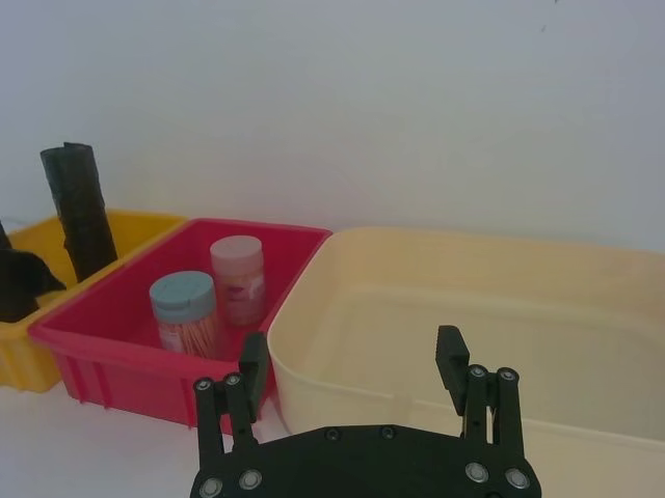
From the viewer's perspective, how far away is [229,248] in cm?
39.2

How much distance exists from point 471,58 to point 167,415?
426mm

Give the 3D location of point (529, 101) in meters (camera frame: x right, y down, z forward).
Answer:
(0.198, -0.151, 0.413)

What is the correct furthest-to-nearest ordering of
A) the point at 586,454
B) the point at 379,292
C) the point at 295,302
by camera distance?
the point at 379,292 → the point at 295,302 → the point at 586,454

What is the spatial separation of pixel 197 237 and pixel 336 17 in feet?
0.950

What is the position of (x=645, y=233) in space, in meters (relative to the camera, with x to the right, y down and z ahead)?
(0.332, -0.016, 0.431)

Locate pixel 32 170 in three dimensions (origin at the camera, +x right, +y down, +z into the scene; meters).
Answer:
(-0.447, -0.117, 0.599)

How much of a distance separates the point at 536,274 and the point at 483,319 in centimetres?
7.1

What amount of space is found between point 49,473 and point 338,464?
0.880ft

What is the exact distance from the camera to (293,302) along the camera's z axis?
12.75 inches

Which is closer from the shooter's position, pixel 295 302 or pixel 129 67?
pixel 295 302

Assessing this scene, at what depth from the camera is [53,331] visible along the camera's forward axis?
292 millimetres

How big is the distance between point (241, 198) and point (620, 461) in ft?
1.516

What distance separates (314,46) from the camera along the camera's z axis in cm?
44.5

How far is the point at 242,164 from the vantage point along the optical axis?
0.519 m

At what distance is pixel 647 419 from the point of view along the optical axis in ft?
0.993

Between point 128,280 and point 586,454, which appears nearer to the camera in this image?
point 586,454

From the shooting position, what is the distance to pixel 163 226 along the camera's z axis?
0.506m

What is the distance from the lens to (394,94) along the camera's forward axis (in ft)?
1.462

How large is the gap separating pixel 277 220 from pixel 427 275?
20.8cm

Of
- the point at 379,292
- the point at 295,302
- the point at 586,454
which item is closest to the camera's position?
the point at 586,454

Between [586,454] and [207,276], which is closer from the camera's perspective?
[586,454]

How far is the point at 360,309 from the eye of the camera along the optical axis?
429 millimetres
